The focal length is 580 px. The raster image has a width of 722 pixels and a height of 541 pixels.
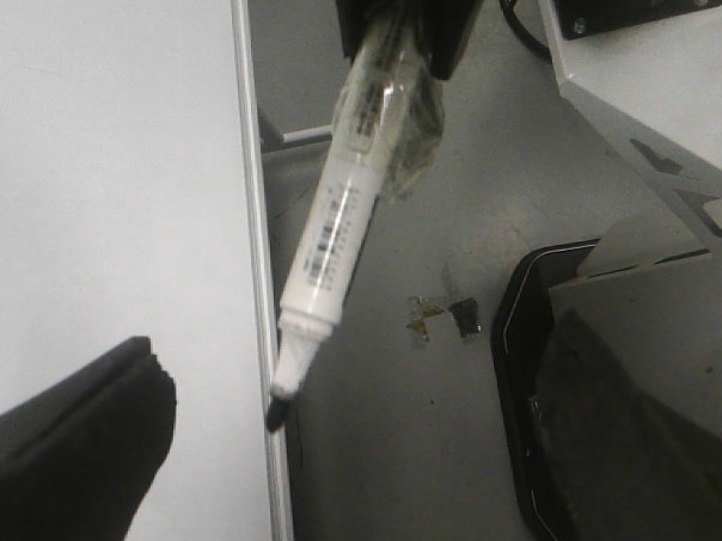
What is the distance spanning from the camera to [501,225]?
1118 mm

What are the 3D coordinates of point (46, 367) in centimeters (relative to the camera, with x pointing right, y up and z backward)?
(-17.0, -5.2, -32.0)

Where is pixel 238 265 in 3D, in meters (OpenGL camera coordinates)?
(-0.092, 0.004, -0.438)

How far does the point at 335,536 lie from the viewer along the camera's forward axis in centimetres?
105.1

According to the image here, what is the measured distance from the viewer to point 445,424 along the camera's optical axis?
3.483 feet

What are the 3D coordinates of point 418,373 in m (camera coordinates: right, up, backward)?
(0.107, -0.189, -1.087)

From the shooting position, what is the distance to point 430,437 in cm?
106.1

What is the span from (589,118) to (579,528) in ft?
1.229

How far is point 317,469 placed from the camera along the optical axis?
107.9cm

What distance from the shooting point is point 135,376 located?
0.092m

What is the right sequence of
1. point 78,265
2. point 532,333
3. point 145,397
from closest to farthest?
point 145,397
point 78,265
point 532,333

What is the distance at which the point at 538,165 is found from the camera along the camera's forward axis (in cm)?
113.1

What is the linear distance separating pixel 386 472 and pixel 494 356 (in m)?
0.281

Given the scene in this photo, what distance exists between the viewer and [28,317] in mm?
319

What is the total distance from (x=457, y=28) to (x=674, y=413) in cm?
10.5

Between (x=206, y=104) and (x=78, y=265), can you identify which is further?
(x=206, y=104)

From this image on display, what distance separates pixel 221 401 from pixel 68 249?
0.456 feet

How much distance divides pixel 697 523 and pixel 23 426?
7.8 centimetres

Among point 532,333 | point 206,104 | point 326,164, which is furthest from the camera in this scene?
point 532,333

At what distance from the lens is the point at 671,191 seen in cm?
45.9

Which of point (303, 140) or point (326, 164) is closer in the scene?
point (326, 164)

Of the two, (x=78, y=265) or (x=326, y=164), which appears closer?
(x=326, y=164)

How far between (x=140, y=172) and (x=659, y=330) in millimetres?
524
